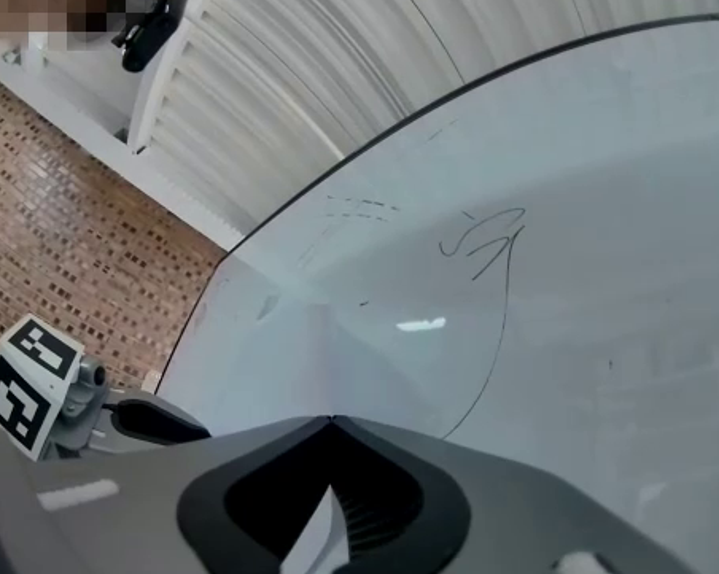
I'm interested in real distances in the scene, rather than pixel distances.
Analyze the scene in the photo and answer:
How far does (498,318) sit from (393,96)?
128.0 cm

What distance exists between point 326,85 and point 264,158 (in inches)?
24.10

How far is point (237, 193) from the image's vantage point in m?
1.616

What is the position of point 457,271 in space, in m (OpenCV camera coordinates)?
(0.049, -0.008, 0.118)

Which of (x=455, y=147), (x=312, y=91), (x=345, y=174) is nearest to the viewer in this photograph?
(x=455, y=147)

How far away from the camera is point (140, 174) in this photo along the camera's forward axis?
4.393ft

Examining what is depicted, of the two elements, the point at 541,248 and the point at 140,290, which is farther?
the point at 140,290

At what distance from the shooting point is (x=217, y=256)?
1.762m

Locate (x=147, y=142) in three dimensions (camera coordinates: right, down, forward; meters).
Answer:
(-1.583, -1.154, 1.279)

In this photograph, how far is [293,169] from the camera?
1409mm

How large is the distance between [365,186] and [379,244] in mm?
85

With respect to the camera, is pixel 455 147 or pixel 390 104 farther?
pixel 390 104

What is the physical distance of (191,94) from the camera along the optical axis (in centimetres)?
101.6

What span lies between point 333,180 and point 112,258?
6.167ft

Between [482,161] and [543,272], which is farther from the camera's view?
[482,161]

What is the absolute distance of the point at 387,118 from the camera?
3.548 feet

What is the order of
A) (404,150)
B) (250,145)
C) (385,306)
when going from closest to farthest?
(385,306), (404,150), (250,145)

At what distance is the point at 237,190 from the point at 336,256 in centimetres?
180.0

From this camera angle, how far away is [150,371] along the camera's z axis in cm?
125.1

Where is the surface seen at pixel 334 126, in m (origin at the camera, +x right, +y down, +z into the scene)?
(-0.114, -0.860, 1.154)

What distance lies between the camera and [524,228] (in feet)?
0.341

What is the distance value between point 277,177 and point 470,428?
5.586 ft

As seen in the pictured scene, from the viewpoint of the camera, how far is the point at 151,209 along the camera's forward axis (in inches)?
55.20
